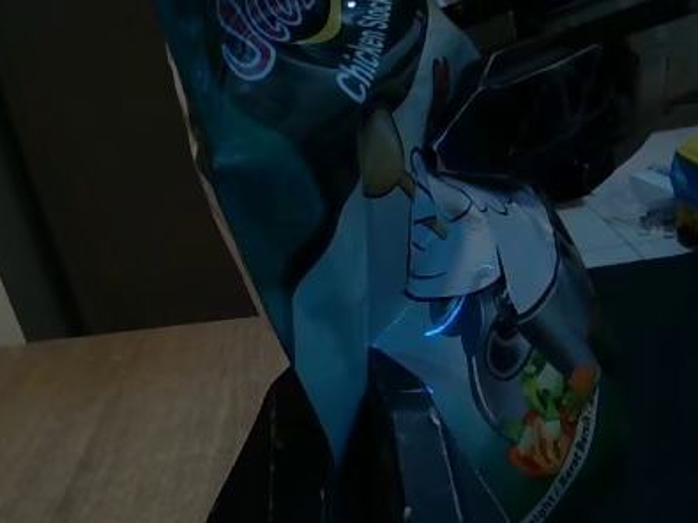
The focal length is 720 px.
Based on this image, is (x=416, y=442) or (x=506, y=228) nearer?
(x=416, y=442)

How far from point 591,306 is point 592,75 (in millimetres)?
61

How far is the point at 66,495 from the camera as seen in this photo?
1.350 feet

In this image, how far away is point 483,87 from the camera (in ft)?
0.521

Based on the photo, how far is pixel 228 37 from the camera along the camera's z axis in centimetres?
7.8

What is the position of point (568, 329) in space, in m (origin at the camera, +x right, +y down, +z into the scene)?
(0.043, 0.014, 0.147)

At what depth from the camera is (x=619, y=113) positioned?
20.0cm

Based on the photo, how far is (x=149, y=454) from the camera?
0.436 metres

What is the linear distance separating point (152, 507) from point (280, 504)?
35.6cm

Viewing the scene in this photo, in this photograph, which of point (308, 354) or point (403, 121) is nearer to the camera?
point (308, 354)

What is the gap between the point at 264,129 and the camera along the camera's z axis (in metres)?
0.075

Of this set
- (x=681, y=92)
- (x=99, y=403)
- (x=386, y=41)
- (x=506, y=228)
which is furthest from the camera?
(x=99, y=403)

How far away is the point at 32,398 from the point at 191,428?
14.8 centimetres

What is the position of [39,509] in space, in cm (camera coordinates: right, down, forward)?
(-18.1, 14.6, 40.3)

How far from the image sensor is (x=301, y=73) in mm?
86

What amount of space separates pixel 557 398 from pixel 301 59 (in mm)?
85

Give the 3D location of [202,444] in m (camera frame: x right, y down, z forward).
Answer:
(-0.092, 0.114, 0.439)

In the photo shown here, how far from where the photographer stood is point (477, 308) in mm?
129

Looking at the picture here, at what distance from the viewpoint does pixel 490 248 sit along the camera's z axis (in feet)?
0.459

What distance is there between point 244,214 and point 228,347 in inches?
19.01

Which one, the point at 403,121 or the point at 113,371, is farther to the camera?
the point at 113,371

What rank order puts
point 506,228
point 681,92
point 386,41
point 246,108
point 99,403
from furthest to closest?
point 99,403, point 681,92, point 506,228, point 386,41, point 246,108

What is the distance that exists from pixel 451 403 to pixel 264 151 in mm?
63
